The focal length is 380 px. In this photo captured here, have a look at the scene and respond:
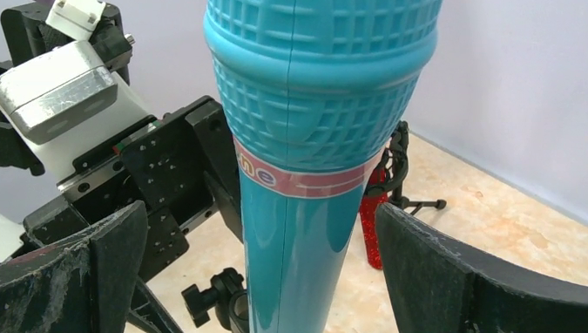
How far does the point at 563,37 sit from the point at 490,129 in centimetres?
20.1

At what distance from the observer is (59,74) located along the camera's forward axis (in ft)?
0.482

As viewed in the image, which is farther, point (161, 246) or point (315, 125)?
point (161, 246)

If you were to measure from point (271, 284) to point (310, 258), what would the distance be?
0.021m

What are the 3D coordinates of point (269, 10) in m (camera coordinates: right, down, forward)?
(-0.005, -0.030, 0.071)

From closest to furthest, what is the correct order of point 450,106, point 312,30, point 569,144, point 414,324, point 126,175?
point 312,30 < point 414,324 < point 126,175 < point 569,144 < point 450,106

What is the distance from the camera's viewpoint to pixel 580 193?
24.46 inches

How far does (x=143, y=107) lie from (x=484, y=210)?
1.968 feet

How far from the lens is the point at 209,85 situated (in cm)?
76.5

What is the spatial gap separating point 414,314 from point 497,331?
0.042 metres

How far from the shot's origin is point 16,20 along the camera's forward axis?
0.699 ft

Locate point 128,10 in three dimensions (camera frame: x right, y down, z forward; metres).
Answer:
(-0.289, -0.272, 0.633)

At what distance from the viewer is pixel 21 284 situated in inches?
2.79

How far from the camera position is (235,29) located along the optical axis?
7.6 cm

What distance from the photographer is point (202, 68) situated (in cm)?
74.2

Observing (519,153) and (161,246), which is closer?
(161,246)

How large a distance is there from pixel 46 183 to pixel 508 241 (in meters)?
0.809

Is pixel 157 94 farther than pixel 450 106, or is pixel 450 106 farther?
pixel 450 106

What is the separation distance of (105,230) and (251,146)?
5.2cm

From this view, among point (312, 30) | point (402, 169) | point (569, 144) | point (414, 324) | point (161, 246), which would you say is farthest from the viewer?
point (569, 144)

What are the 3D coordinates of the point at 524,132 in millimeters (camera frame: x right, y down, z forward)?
(398, -60, 670)

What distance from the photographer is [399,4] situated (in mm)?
70

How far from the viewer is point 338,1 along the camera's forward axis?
0.224 feet
